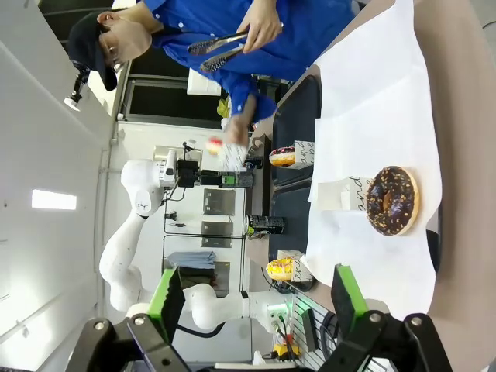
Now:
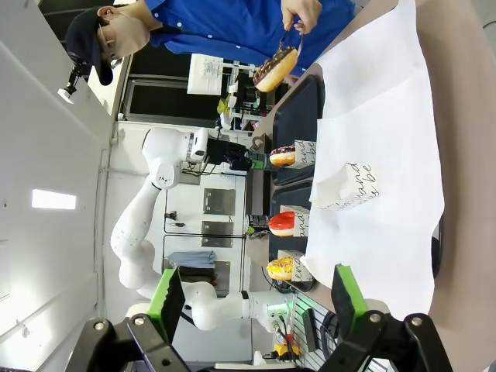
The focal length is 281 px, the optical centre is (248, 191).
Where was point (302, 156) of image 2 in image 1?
[302, 157]
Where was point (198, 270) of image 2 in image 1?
[197, 270]
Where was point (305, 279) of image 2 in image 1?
[305, 279]
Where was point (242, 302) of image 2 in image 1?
[242, 302]
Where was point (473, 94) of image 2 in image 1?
[472, 93]
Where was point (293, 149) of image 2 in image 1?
[292, 149]
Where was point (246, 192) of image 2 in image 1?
[246, 192]
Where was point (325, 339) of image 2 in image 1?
[325, 339]
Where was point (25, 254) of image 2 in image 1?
[25, 254]
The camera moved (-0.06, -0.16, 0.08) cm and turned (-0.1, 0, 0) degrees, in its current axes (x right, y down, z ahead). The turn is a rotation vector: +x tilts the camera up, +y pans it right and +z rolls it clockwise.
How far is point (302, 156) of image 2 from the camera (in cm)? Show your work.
Same point in image 1: (302, 157)
Lens distortion: small
Without the rotation = (302, 157) rotated by (0.1, 0, 0) degrees = (302, 157)
Parallax in y = 157 − 156 = 1 px, too small to triangulate
Depth by eye ≈ 61.2 cm
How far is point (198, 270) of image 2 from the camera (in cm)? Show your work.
Same point in image 1: (197, 270)
Lens distortion: small
Without the rotation = (197, 270) rotated by (0.1, 0, 0) degrees = (197, 269)
Parallax in x = 197 − 198 = -1 px, too small to triangulate
Depth by eye ≈ 448.6 cm
